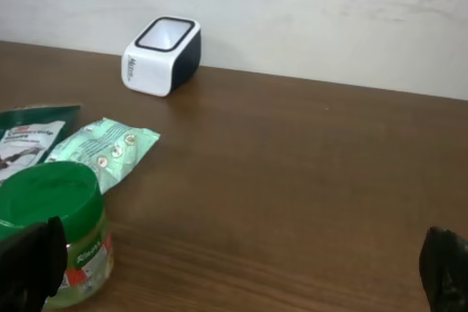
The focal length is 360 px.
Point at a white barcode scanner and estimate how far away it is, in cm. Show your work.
Pixel: (162, 55)
Endpoints: (132, 88), (198, 23)
Apparent size = sqrt((198 - 132)**2 + (88 - 23)**2) = 93 px
True size ~ 14.5 cm
Depth = focal length * true size / apparent size = 360 * 14.5 / 93 = 56.1 cm
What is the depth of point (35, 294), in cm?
8.6
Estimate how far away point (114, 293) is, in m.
0.266
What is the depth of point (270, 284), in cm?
27.8
